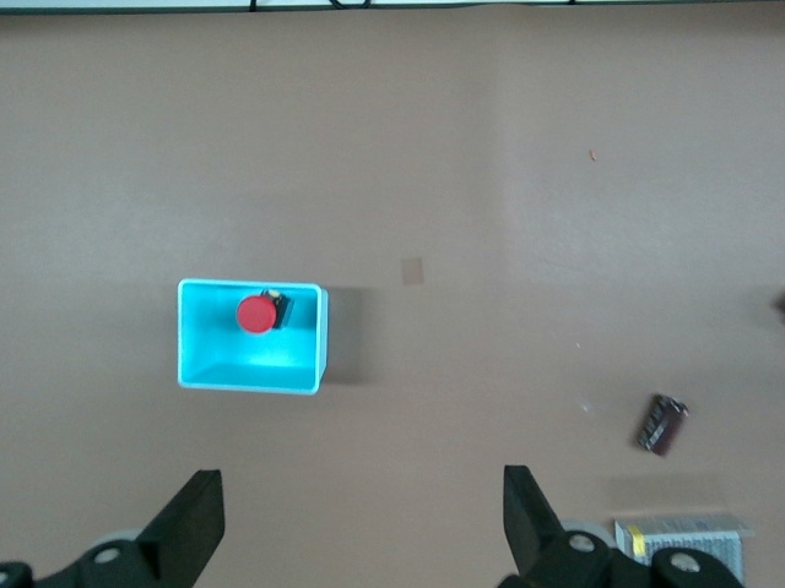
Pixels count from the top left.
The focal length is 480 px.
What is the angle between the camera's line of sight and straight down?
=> 5 degrees.
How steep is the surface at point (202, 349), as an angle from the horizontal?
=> 86 degrees.
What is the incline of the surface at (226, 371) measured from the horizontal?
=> 83 degrees.
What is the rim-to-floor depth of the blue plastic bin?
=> 68 mm.
